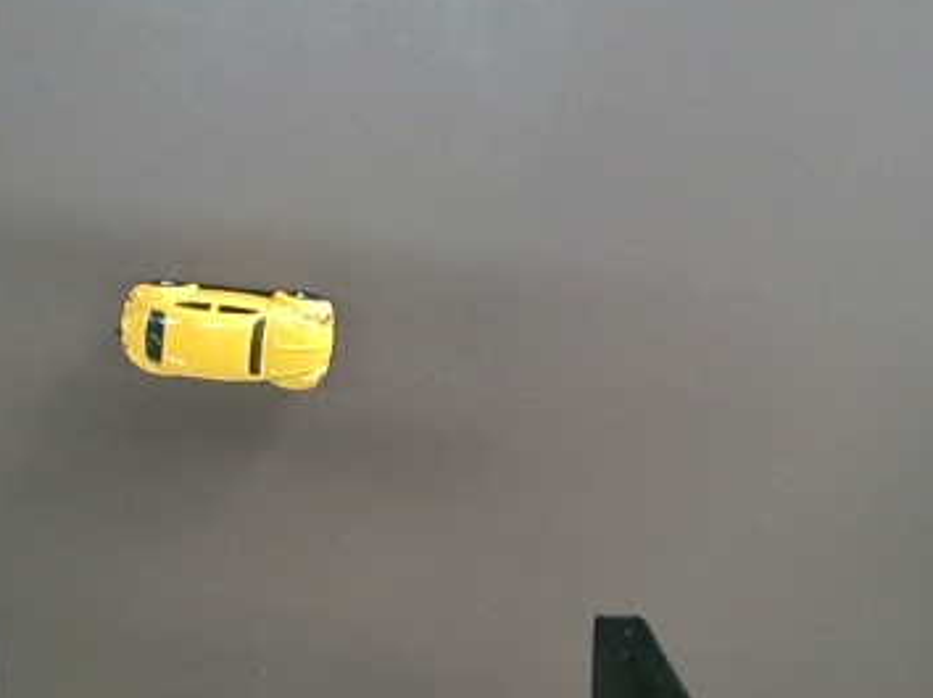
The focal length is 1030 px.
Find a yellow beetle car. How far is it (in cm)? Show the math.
Position in the image: (183, 330)
Endpoints: (122, 326), (332, 342)
Apparent size = sqrt((332 - 122)^2 + (342 - 326)^2) = 211 px
Real size: about 10.4 cm
Depth = focal length * real size / apparent size = 1030 * 10.4 / 211 = 50.8 cm
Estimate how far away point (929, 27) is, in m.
0.523
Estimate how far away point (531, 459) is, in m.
0.550
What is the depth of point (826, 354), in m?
0.549
